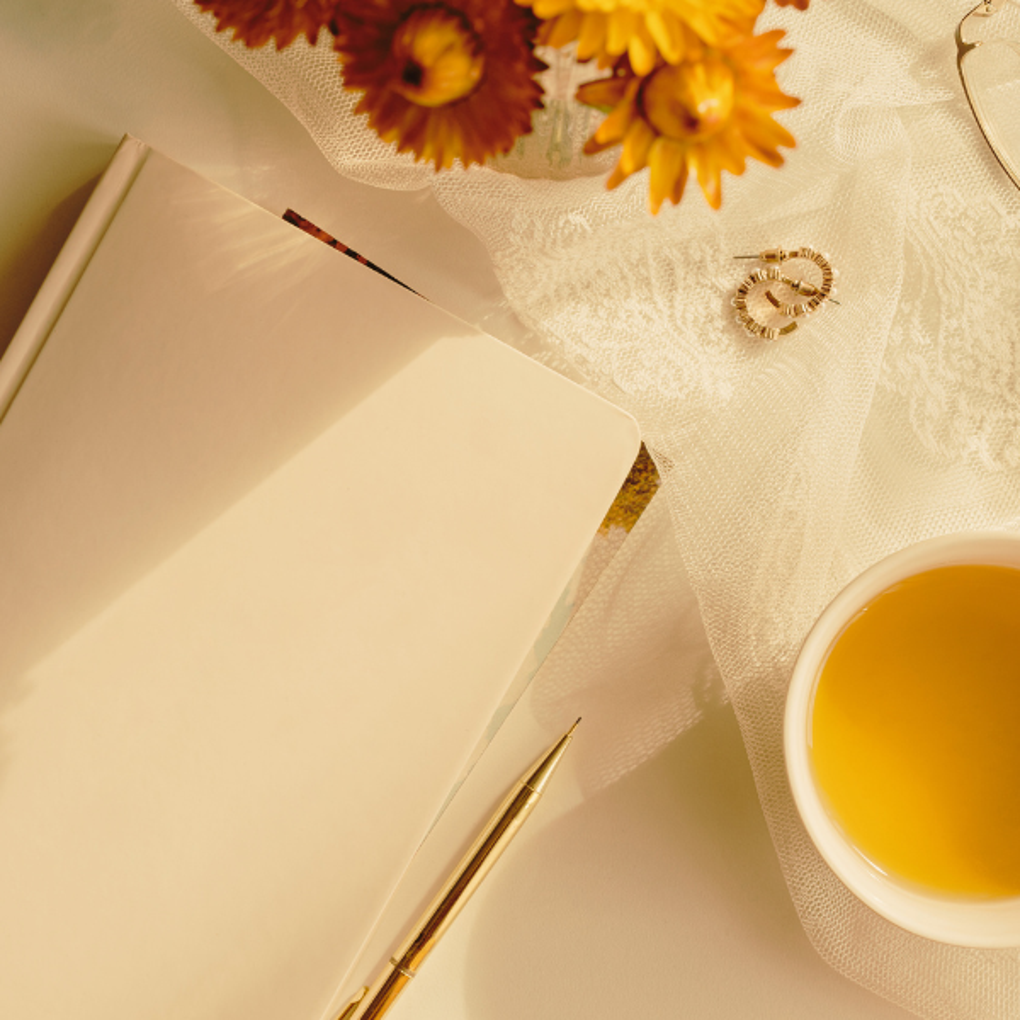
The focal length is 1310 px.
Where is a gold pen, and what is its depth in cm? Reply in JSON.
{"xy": [459, 886], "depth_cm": 35.0}
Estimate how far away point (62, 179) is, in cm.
31.9
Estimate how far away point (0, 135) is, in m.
0.318
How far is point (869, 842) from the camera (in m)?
0.335
